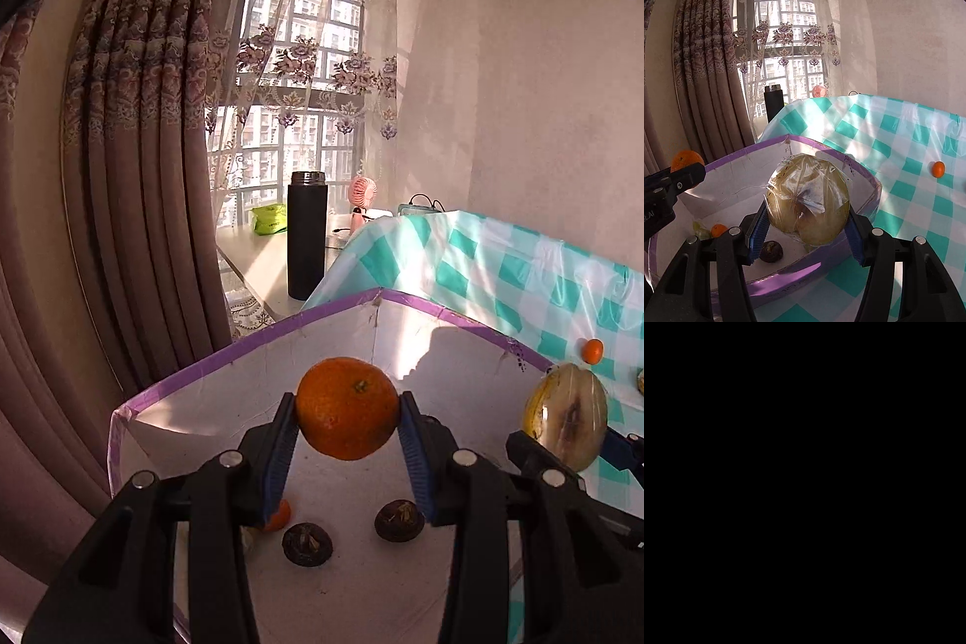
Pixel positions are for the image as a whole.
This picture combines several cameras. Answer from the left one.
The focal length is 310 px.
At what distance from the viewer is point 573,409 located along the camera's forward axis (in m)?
0.119

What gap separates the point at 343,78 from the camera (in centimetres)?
85.8

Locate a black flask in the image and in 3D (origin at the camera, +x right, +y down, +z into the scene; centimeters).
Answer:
(306, 235), at (-2.6, -13.9, 48.3)

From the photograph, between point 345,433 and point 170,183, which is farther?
point 170,183

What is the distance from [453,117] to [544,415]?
1011 millimetres

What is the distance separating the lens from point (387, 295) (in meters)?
0.335

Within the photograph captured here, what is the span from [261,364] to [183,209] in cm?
52.6

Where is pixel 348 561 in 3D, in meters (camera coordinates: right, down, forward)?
(0.017, 0.196, 0.192)

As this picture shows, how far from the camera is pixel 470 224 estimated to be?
0.526 m

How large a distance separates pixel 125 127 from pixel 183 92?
15.2 centimetres

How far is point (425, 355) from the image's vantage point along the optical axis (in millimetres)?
331

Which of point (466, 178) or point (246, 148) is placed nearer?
point (466, 178)

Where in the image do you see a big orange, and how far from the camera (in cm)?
[347, 408], 10.5 cm

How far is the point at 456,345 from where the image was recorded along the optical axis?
0.299 m

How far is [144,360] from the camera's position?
0.722m

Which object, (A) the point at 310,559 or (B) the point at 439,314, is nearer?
(A) the point at 310,559

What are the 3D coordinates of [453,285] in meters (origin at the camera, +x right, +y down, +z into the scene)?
(0.204, -0.057, 0.442)

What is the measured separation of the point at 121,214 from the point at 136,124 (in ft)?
0.665

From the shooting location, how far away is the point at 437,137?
85.0cm

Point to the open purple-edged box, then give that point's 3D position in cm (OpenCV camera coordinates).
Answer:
[251, 342], at (-6.2, 1.8, 26.8)
